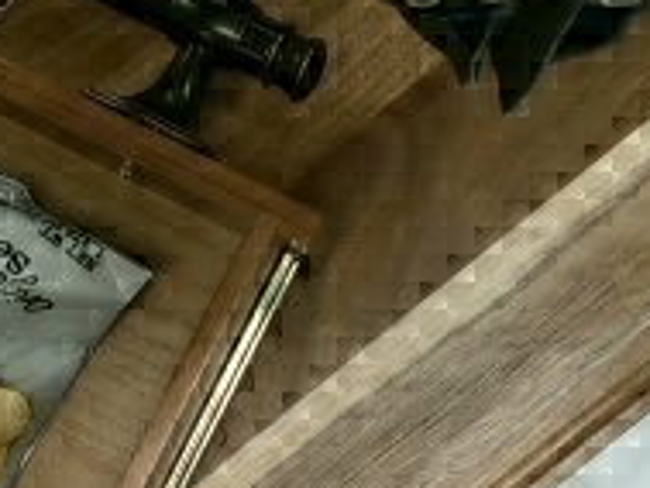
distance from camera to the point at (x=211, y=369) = 13.8 inches
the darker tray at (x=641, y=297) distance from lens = 17.1 inches
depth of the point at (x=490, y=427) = 17.0 inches
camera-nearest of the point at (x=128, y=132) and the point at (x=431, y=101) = the point at (x=128, y=132)
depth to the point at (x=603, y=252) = 17.2 inches
